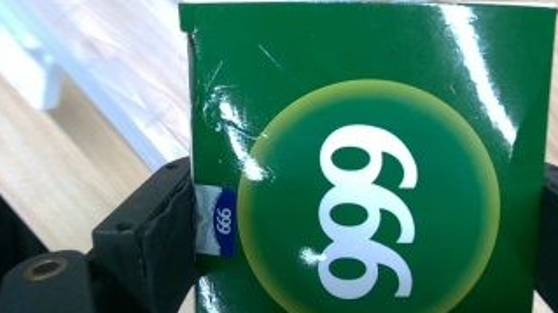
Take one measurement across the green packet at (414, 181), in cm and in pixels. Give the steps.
Physical span ≈ 7.3 cm
Edge pixels: (195, 181), (541, 181)
Apparent span = 541 - 195 = 346 px
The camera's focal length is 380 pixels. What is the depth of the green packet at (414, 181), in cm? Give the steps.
Distance = focal length * physical span / apparent span = 380 * 7.3 / 346 = 8.0 cm
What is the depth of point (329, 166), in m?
0.079
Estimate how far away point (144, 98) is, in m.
0.298
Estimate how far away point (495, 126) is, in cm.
7.7
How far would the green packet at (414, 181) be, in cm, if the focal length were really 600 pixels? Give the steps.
Distance = focal length * physical span / apparent span = 600 * 7.3 / 346 = 12.7 cm
